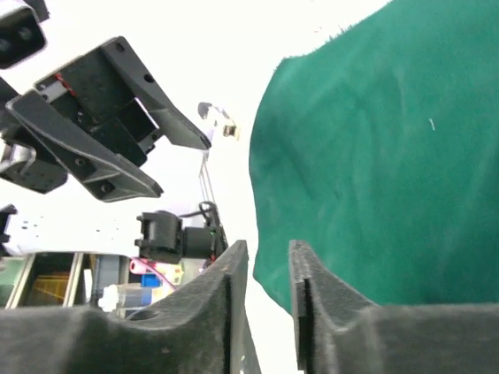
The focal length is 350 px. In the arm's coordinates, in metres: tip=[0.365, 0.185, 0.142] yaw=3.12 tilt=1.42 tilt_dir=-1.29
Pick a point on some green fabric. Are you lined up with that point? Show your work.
Green fabric: pixel (408, 151)
Spot straight below the gripper: (382, 256)
Offset right in the picture ~ 0.030 m
Offset up in the picture ~ 0.045 m
Picture right, in the arm's axes = (cos(yaw), sin(yaw)) = (cos(3.12), sin(3.12)) = (-1.000, 0.022)
Picture up, in the arm's axes = (-sin(yaw), cos(yaw)) = (-0.022, -1.000)
Move = offset right * picture right + offset up * picture up = 0.030 * (-1.000, 0.022) + 0.045 * (-0.022, -1.000) = (-0.031, -0.044) m
Target = tip + move = (0.365, 0.185) + (-0.031, -0.044) = (0.334, 0.141) m
Distance to move = sqrt((-0.031)**2 + (-0.044)**2) = 0.054 m
Lined up (within 0.02 m)? 0.054 >= 0.02, so no
